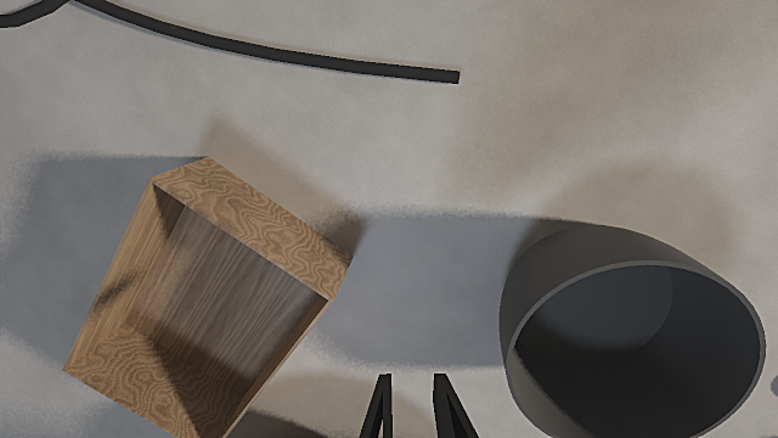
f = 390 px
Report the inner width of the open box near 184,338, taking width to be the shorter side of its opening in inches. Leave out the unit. 3.9
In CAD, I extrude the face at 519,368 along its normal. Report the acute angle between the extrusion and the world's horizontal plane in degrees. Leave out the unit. 6
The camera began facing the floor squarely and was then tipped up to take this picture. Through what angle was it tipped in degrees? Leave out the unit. 22
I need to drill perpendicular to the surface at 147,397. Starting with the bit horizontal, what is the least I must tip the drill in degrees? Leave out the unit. 0
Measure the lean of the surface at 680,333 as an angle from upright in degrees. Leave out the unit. 11
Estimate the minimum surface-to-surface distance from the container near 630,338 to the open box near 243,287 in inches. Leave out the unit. 3.4
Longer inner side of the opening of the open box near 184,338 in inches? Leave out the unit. 5.7
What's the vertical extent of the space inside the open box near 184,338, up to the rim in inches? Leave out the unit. 1.9
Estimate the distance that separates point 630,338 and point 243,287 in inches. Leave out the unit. 9.5
